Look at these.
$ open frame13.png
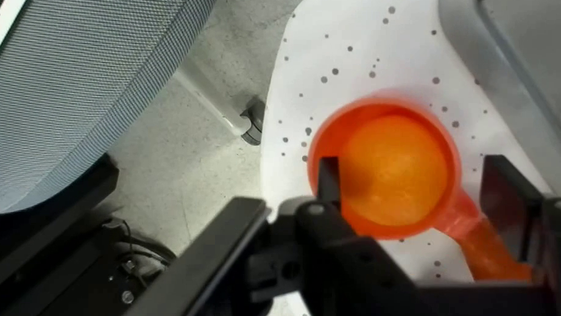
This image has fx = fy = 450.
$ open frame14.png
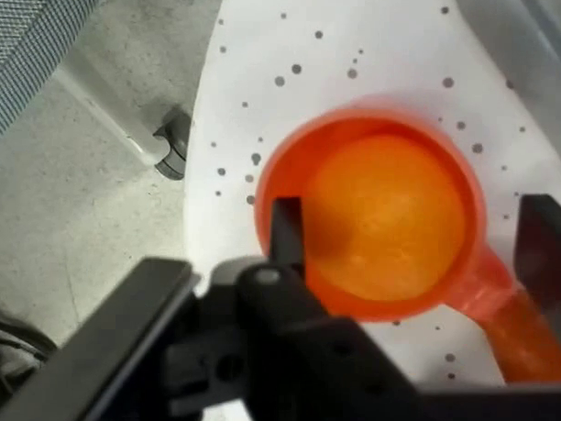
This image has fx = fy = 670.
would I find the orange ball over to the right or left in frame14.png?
right
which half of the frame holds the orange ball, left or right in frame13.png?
right
